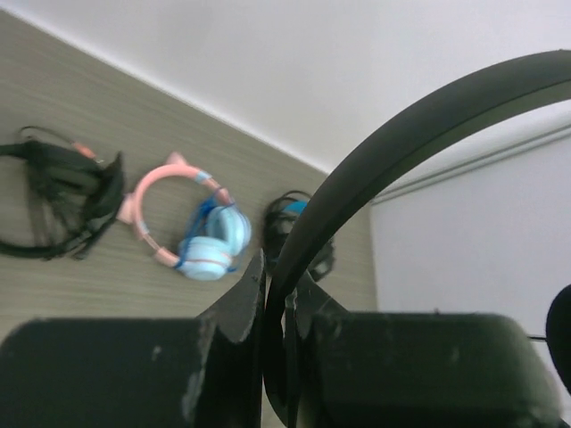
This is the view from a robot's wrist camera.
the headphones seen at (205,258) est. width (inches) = 7.8
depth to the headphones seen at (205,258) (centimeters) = 54.6
